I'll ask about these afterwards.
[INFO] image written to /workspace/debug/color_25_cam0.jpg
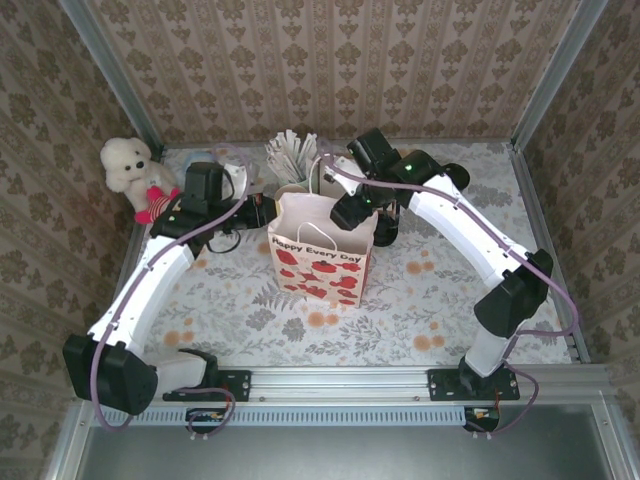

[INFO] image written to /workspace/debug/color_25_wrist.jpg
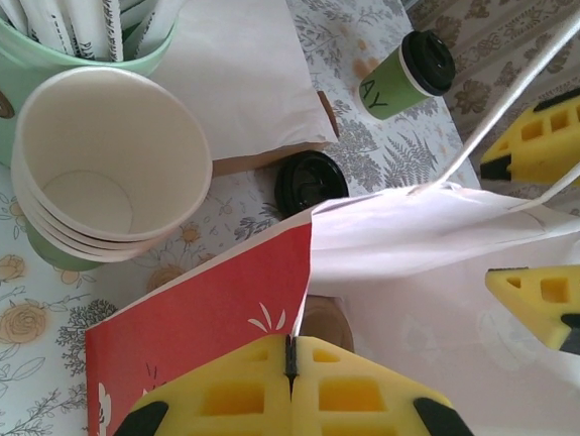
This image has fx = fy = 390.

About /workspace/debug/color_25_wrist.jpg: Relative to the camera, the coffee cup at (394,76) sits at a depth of 49.7 cm.
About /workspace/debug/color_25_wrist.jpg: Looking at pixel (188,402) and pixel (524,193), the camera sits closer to pixel (188,402).
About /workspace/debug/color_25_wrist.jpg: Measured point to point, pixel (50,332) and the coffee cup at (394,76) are 45.8 cm apart.
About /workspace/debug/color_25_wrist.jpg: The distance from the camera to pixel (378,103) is 53.9 cm.
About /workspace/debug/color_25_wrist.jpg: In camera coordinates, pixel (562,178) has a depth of 20.0 cm.
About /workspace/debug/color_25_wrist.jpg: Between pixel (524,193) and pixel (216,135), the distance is 63.0 cm.
